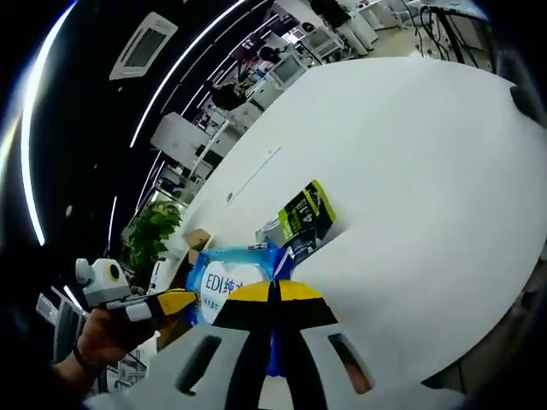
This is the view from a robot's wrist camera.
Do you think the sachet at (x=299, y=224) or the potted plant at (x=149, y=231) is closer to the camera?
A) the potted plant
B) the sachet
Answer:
B) the sachet
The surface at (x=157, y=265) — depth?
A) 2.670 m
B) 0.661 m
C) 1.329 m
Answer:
C) 1.329 m
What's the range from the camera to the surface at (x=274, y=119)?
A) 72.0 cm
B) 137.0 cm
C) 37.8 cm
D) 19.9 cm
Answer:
A) 72.0 cm
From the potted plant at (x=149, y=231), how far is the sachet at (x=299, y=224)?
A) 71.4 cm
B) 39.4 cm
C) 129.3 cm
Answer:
A) 71.4 cm
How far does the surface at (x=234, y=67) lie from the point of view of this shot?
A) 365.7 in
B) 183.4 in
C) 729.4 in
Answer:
B) 183.4 in
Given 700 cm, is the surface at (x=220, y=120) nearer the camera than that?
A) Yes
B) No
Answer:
A) Yes
